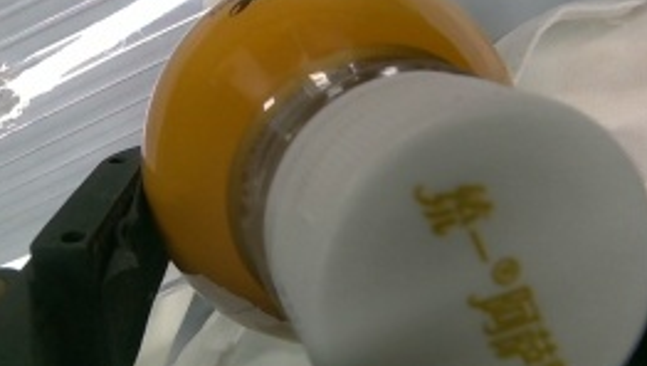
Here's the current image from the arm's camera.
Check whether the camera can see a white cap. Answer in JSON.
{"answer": true}
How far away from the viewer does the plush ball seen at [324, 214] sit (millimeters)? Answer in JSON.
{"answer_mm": null}
